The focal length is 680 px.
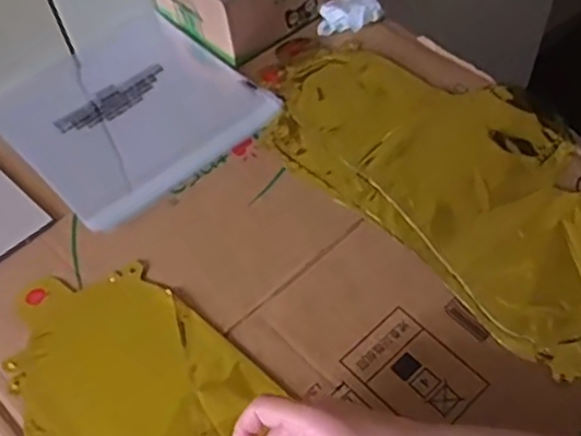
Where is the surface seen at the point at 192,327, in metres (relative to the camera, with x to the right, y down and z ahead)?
(-0.071, 0.083, 0.501)

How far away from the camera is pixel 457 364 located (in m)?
0.48

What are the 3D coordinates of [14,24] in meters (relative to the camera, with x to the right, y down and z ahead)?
(-0.259, -0.178, 0.695)

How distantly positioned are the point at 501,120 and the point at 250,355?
316mm

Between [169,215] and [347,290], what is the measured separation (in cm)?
16.8

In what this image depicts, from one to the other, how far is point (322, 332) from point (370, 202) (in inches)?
4.96

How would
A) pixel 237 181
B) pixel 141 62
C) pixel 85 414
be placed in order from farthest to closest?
pixel 141 62 → pixel 237 181 → pixel 85 414

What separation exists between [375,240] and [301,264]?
0.205 ft

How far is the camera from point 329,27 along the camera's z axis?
0.71 meters

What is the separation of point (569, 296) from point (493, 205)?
10.0 centimetres

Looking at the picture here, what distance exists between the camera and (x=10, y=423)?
1.570 ft

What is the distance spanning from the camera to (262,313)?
1.690 ft

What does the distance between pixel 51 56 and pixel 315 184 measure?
31.1cm

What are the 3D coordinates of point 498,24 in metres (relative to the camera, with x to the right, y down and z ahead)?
(0.429, -0.387, 1.412)

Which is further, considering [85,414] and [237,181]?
[237,181]

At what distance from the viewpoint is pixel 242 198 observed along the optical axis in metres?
0.59

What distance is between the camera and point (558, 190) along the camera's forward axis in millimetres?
572

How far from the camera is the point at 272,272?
0.54 m

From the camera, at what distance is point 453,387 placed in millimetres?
472

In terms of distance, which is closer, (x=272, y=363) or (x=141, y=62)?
(x=272, y=363)

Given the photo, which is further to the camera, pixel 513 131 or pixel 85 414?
pixel 513 131

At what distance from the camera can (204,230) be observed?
567mm

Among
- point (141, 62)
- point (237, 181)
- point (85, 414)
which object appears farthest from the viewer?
point (141, 62)
